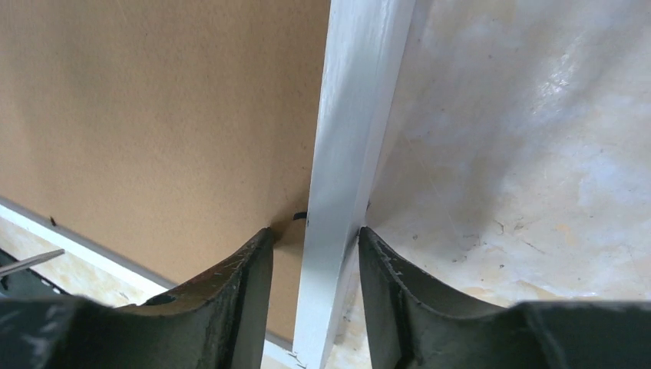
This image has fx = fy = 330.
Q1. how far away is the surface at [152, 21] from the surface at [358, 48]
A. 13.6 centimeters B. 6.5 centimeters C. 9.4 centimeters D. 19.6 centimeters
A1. C

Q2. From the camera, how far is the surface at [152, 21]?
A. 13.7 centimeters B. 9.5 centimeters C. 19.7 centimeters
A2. A

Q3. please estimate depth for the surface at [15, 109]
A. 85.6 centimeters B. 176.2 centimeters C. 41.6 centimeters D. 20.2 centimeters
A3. D

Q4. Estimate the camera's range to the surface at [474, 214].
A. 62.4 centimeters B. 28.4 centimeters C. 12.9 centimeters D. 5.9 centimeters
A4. C

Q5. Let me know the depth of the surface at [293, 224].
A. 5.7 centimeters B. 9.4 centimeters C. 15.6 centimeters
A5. C

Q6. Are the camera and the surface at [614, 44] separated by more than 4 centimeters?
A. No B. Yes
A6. B

